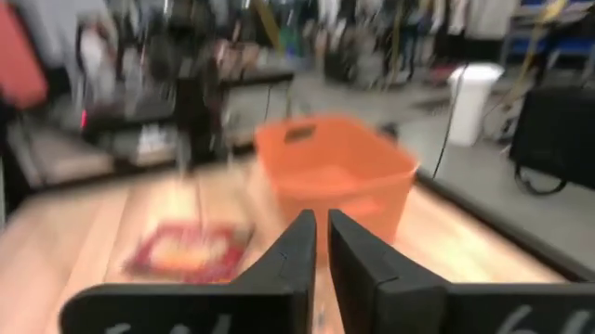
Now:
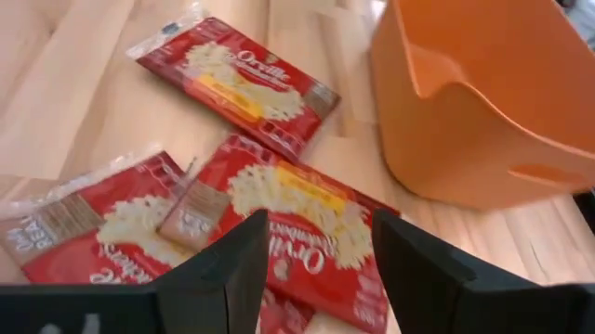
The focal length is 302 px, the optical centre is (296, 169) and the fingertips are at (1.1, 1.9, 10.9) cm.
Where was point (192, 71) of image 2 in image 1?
[154, 257]
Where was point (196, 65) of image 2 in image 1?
[156, 253]
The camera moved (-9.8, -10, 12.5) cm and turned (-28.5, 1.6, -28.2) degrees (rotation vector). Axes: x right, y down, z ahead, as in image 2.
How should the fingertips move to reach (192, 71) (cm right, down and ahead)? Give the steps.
In image 1: (154, 257)
Lens distortion: small
Corrected for the turn = (154, 257) rotated by (28.5, -1.6, 28.2) degrees = (150, 25)
Disparity in y = 25 - 71 = -46 px
Pixels from centre = 25 - 169 = -144 px
Depth = (focal length · move down - pixels from centre · move ahead) / disparity = (302 · (-10) - (-144) · 12.5) / (-46) = (-3020 - (-1800)) / (-46) = -1220 / (-46) = 26.5 cm
Right of the camera = (x - centre x) · depth / focal length = (192 - 296) · 26.5 / 302 = -9.1 cm
Down from the camera = (y - centre y) · depth / focal length = (71 - 169) · 26.5 / 302 = -8.6 cm
From the fingertips = (right, down, depth) - fingertips = (-9.1, -8.6, 26.5) - (1.1, 1.9, 10.9) = (-10.2, -10.5, 15.6) cm
Between the fingers? no
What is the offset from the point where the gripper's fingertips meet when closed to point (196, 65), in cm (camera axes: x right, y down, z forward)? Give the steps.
In image 1: (156, 253)
Lens distortion: small
Corrected for the turn = (156, 253) rotated by (28.5, -1.6, 28.2) degrees = (153, 22)
Disparity in x = 153 - 196 = -43 px
Pixels from centre = 153 - 296 = -143 px
Depth = (focal length · move right - pixels from centre · move ahead) / disparity = (302 · (-9.8) - (-143) · 12.5) / (-43) = (-2959.6 - (-1787.5)) / (-43) = -1172.1 / (-43) = 27.3 cm
Right of the camera = (x - centre x) · depth / focal length = (196 - 296) · 27.3 / 302 = -9.0 cm
Down from the camera = (y - centre y) · depth / focal length = (65 - 169) · 27.3 / 302 = -9.4 cm
From the fingertips = (right, down, depth) - fingertips = (-9.0, -9.4, 27.3) - (1.1, 1.9, 10.9) = (-10.1, -11.3, 16.4) cm
Between the fingers? no
